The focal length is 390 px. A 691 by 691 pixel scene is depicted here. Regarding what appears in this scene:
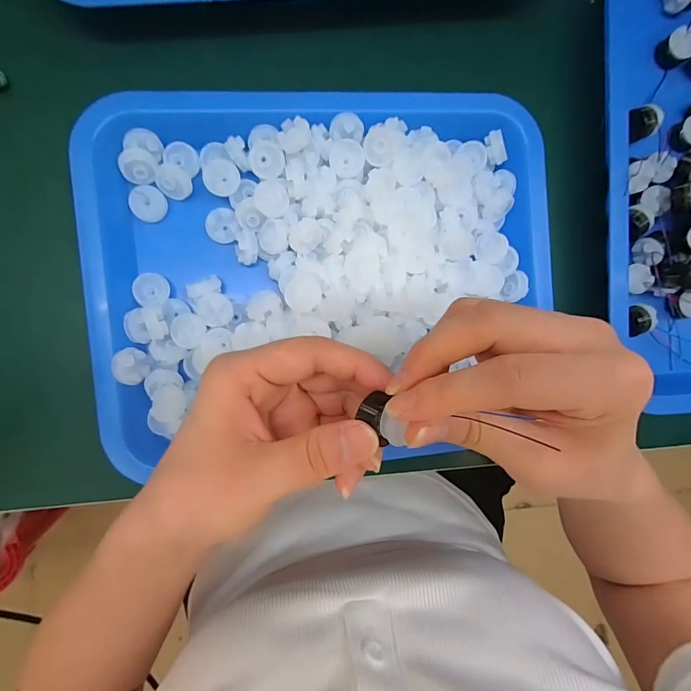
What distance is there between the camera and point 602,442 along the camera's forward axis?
0.139m

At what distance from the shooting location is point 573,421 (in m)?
0.136

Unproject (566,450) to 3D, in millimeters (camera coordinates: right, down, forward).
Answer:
(82, 39, 145)

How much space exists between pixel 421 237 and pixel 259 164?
10.7 cm

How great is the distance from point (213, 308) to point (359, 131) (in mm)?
140

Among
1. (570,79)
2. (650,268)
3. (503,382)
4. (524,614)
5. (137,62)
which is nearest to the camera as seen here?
(503,382)

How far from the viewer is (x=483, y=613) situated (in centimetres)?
20.6

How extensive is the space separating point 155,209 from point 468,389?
215 millimetres

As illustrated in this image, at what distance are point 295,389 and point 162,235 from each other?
142mm

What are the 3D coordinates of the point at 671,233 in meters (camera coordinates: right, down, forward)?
(0.231, -0.080, 0.280)

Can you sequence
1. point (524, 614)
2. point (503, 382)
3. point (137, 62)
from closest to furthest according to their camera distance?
point (503, 382) → point (524, 614) → point (137, 62)

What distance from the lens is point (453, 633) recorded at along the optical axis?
197 millimetres

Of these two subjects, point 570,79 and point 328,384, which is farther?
point 570,79

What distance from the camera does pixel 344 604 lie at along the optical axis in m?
0.206

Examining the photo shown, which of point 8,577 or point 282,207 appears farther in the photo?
point 8,577

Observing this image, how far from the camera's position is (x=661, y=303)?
0.282m

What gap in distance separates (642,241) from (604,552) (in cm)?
22.0

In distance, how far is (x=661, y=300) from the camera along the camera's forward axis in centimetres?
28.2

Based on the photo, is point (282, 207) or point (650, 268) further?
point (650, 268)

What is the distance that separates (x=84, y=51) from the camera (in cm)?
44.7

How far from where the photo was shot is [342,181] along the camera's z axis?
0.237 metres

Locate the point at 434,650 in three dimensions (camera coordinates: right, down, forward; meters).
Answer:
(0.043, 0.150, 0.188)
